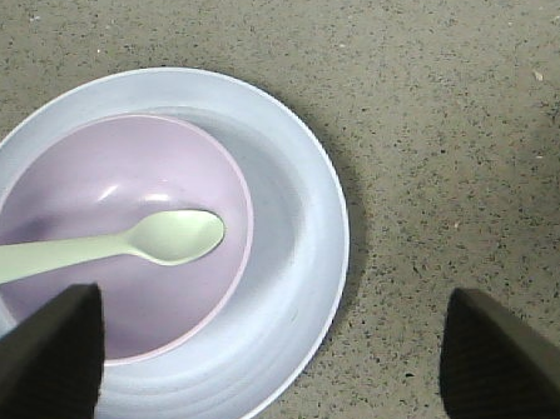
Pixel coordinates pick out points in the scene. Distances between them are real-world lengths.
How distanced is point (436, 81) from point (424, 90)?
0.036 feet

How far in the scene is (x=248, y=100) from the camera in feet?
1.246

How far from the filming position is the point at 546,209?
37.0 cm

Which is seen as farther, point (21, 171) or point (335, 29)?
point (335, 29)

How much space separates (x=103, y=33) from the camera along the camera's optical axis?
0.440 meters

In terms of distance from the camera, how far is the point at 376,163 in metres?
0.388

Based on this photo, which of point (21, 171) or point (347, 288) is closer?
point (21, 171)

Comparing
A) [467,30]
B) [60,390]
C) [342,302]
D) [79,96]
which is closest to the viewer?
[60,390]

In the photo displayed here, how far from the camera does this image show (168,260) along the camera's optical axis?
340 millimetres

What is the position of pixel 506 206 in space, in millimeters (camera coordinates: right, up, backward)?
(135, 2, -372)

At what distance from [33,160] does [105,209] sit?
0.054m

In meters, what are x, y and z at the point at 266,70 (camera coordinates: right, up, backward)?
(-0.009, 0.095, -0.420)

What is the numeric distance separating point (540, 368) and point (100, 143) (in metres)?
0.301

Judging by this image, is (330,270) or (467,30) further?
(467,30)

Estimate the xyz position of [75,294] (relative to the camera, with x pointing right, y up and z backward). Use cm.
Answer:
(-3.6, -1.5, -11.0)

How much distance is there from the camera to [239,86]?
1.240ft

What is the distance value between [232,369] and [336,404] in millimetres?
57

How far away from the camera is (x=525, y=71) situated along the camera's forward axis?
40.9cm

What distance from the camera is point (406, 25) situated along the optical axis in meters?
0.429

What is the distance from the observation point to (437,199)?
376 millimetres

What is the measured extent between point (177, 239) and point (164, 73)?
0.111m

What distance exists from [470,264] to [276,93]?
16.5 cm

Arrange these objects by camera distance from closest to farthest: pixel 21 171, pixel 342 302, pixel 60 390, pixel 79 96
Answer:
pixel 60 390, pixel 21 171, pixel 342 302, pixel 79 96
